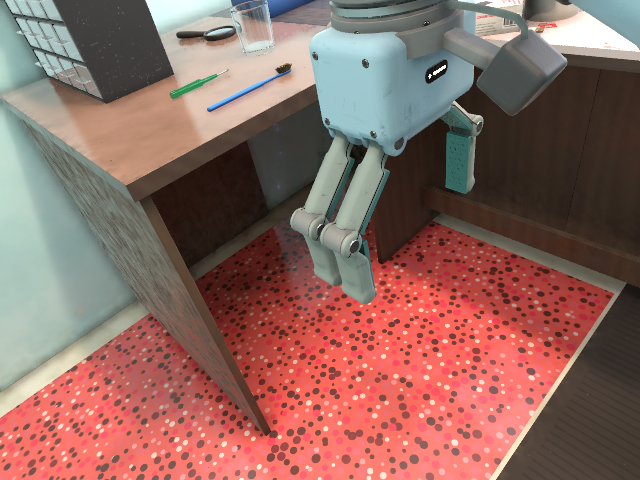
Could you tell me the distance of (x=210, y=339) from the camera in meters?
0.87

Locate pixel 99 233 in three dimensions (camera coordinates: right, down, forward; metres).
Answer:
(-0.633, -0.019, 1.263)

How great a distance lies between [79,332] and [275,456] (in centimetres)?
83.3

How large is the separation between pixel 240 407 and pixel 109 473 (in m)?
0.35

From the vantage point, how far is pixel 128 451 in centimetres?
112.8

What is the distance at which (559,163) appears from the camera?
1.27m

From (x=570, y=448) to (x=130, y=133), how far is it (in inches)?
42.64

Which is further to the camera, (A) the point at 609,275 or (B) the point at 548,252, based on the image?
(B) the point at 548,252

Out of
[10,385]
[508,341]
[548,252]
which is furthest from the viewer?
[10,385]

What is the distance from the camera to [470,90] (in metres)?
1.35

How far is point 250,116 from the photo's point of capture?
0.70 metres

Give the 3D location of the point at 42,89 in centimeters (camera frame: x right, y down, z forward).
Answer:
(-66.6, -36.1, 105.6)

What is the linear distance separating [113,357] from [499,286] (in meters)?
1.21

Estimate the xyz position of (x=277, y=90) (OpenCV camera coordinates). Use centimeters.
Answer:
(-7.4, -26.1, 76.8)

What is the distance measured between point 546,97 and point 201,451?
1.29m

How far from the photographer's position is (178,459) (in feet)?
3.57

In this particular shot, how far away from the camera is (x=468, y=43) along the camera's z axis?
7.92 inches

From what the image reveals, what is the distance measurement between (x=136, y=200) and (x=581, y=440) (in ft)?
3.34

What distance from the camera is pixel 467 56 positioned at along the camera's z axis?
0.666 ft

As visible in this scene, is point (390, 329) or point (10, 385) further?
point (10, 385)

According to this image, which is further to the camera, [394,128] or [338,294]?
[338,294]

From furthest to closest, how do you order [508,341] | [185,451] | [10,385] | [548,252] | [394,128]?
[10,385] → [548,252] → [508,341] → [185,451] → [394,128]

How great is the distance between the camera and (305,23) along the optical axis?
1083mm
